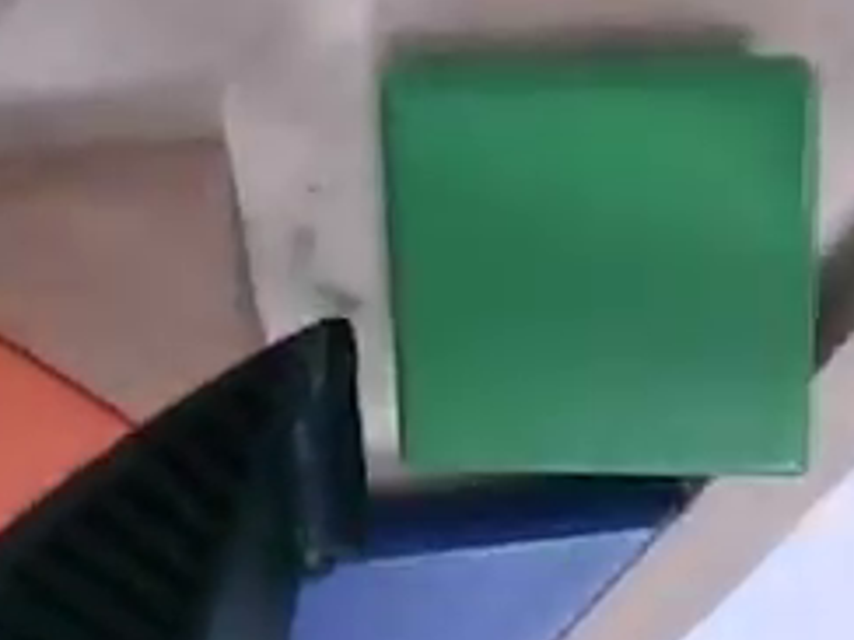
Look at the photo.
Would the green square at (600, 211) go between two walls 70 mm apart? yep
